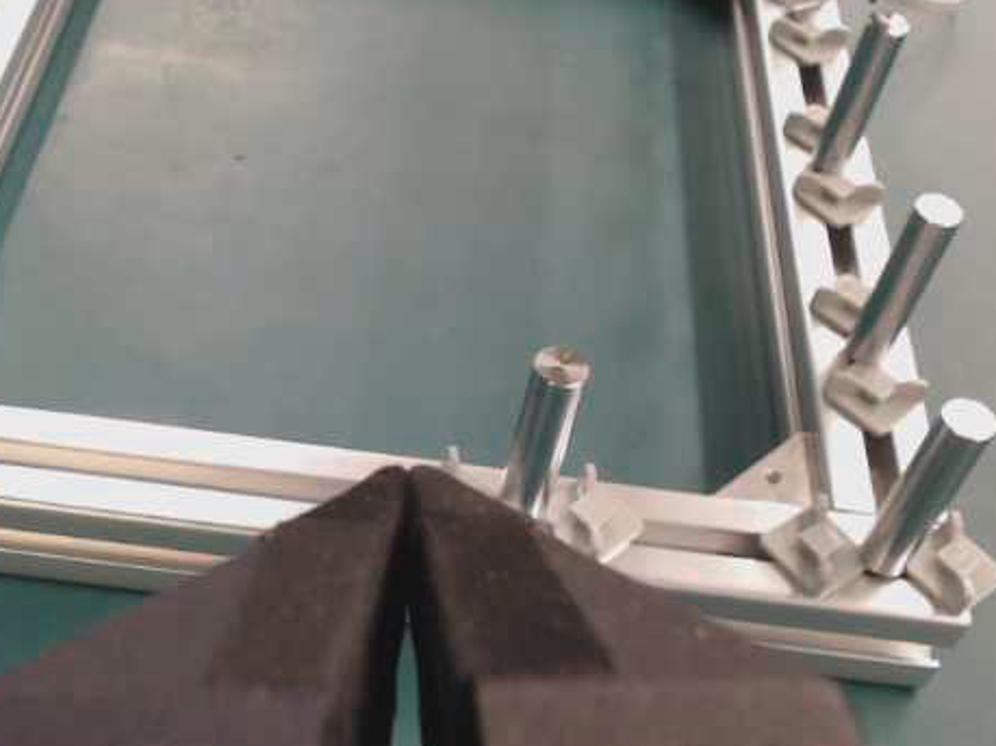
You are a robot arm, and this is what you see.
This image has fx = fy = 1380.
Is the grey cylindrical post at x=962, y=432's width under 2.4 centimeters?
yes
